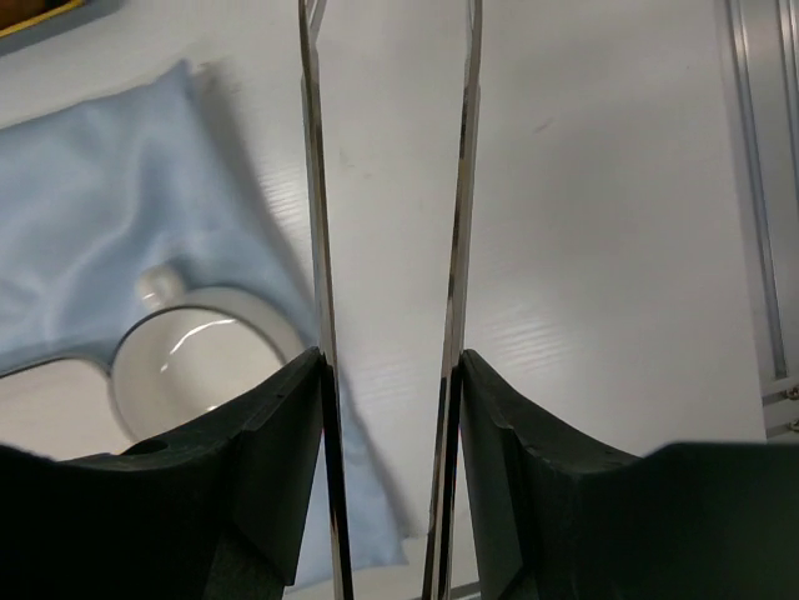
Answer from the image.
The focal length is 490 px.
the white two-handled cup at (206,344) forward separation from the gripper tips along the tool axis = 89 millimetres
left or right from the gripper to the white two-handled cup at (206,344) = left
